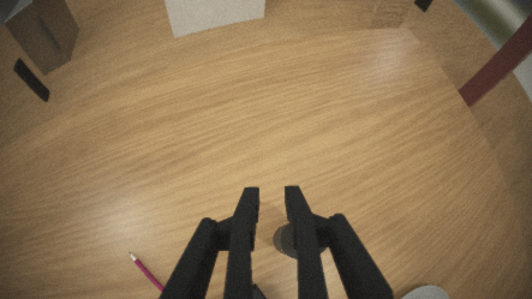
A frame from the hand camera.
Input: What's the fingertip-to-target distance if the target is the pen located at (147, 273) (mm)? Roughly is fine.
Output: 281 mm
Input: How far must the fingertips go to be at the spot at pixel (285, 60) (mm)? Roughly is fine.
Output: 388 mm
Input: Please give the horizontal and the vertical move that line up the jaws with the spot at pixel (328, 253). Answer in mm. Roughly is fine.
Output: right: 90 mm, then down: 169 mm
Input: The gripper needs to line up with the spot at pixel (336, 177); what side-to-side move does that take (mm)? Roughly is fine.
Output: right: 113 mm
